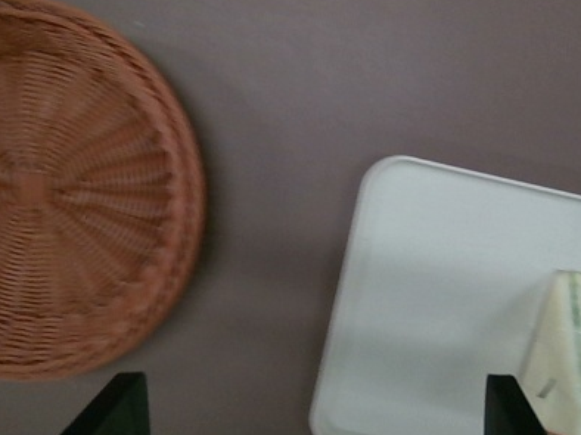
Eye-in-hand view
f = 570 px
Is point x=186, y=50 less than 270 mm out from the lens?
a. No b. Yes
a.
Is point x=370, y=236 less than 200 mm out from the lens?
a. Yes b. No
b.
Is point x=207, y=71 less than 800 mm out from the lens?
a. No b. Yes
b.
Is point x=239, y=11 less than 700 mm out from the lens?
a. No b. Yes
b.
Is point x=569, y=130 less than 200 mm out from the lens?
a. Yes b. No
b.
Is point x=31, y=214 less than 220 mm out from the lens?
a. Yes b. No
b.
